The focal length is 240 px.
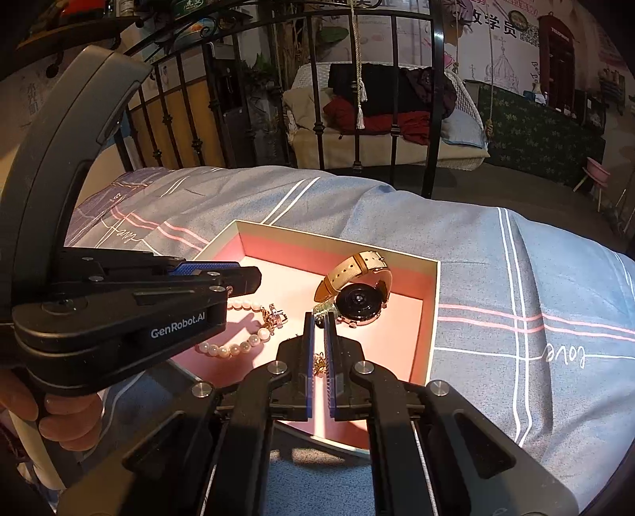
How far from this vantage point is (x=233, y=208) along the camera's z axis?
306 mm

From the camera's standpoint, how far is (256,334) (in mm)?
189

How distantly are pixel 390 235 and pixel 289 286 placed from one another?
0.415 feet

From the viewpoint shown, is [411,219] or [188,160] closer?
[411,219]

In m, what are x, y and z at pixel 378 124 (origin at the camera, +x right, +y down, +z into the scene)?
(0.303, -0.656, 1.054)

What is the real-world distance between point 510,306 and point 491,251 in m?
0.08

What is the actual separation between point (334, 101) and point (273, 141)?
0.81 metres

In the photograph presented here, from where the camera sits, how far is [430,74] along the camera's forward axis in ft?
3.57

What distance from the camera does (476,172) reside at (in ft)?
5.05

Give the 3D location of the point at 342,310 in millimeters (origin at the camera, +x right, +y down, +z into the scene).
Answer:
(22, 44, 199)

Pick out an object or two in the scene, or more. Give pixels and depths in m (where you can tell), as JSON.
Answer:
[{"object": "box", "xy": [433, 318], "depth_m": 0.142}, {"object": "gold chain", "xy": [318, 363]}]

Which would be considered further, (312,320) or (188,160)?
(188,160)

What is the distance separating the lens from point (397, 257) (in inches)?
7.48

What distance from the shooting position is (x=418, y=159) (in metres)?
1.06

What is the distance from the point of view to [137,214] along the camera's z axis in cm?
36.6

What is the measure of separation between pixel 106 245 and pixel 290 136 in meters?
1.07

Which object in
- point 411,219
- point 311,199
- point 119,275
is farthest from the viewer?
point 311,199

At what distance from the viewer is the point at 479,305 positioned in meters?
0.19
